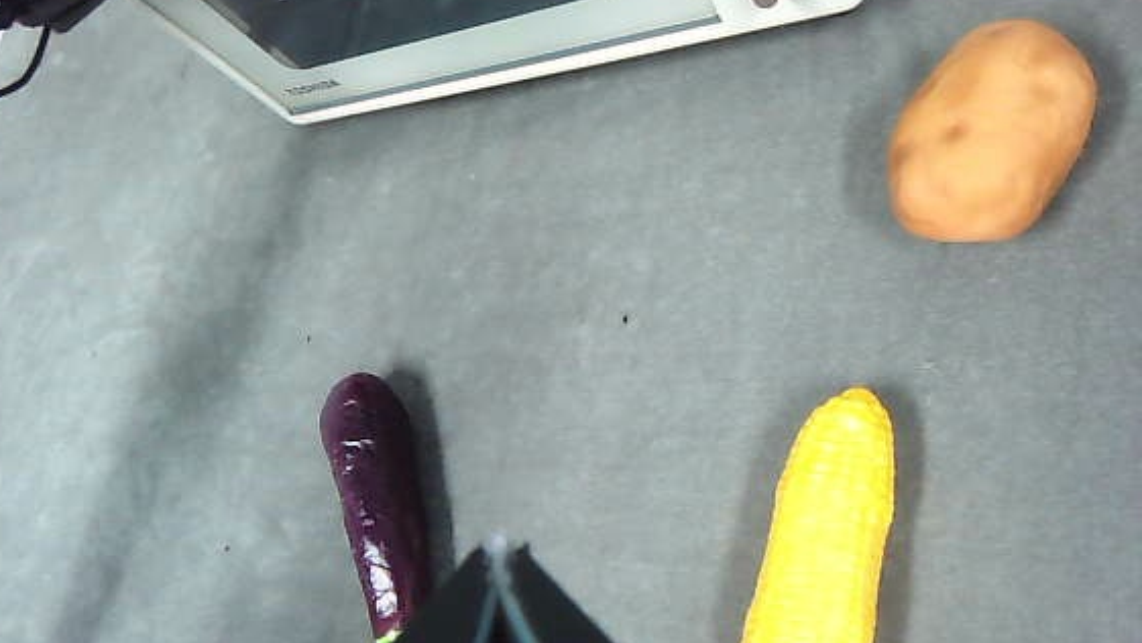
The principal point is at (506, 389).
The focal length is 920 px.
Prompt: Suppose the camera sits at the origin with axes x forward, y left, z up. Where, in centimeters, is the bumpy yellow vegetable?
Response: [32.1, -10.5, -8.3]

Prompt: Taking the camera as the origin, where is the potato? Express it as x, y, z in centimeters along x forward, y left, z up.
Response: [33.3, -17.4, 9.1]

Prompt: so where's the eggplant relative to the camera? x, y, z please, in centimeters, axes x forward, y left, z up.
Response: [46.8, 7.2, -1.9]

